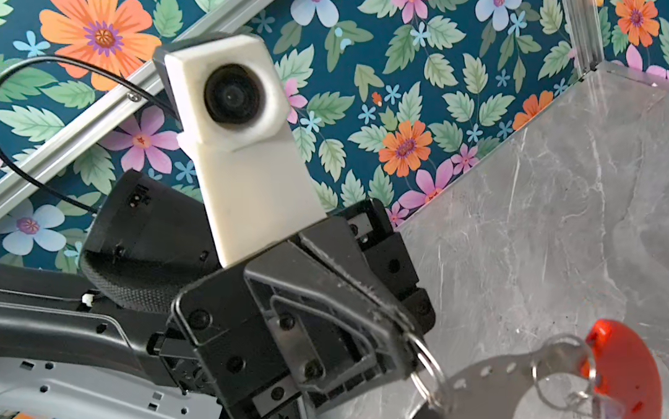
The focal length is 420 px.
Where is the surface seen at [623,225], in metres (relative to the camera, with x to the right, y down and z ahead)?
(0.369, 0.018, 0.471)

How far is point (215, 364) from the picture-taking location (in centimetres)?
17.1

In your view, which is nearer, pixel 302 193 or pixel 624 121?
pixel 302 193

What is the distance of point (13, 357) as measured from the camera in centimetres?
33.0

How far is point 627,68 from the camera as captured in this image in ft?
2.160

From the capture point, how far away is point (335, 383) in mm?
151

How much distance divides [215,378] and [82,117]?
1.780 feet

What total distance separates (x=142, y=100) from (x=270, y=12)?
0.201 metres

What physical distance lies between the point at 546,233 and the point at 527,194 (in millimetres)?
84

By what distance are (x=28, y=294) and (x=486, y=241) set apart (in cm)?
50.9

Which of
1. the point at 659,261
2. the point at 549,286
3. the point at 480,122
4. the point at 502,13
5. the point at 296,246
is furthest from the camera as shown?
the point at 480,122

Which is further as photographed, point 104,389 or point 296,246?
point 104,389

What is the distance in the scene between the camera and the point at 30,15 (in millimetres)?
582

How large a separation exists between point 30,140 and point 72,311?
0.401 metres

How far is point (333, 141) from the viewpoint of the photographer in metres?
0.723

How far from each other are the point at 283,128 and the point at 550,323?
417 millimetres

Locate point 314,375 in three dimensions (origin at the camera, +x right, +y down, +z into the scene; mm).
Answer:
(-7, 63, 166)

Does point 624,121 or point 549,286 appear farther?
point 624,121

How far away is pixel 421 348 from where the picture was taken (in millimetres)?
113

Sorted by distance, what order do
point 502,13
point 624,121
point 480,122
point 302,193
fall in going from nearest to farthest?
1. point 302,193
2. point 624,121
3. point 502,13
4. point 480,122

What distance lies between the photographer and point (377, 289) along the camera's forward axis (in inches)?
5.08

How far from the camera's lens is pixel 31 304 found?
328 mm

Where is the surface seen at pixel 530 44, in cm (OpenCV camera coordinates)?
(35.5, -27.7, 72.4)
